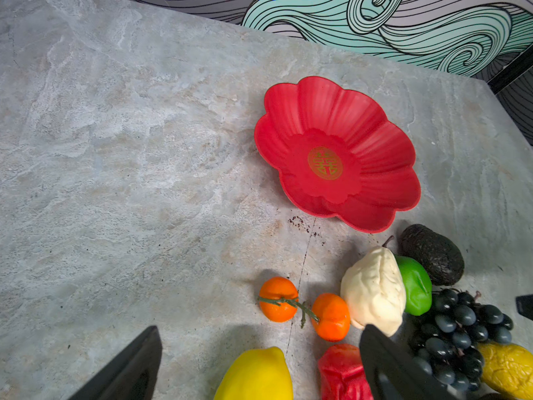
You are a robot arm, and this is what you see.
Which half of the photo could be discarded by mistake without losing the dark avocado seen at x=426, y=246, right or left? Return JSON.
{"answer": "left"}
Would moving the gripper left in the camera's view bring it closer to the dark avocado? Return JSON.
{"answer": "no"}
